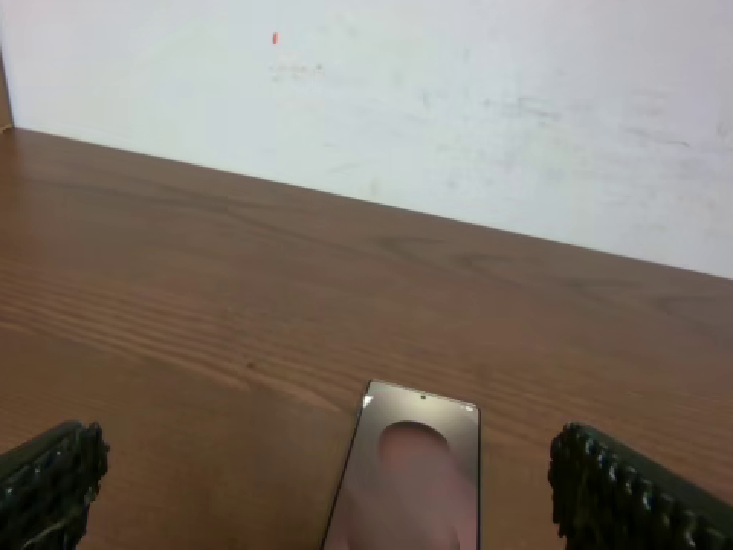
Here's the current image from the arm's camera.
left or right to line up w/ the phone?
right
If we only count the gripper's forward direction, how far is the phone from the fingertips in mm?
126
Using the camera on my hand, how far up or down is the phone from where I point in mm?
down by 162
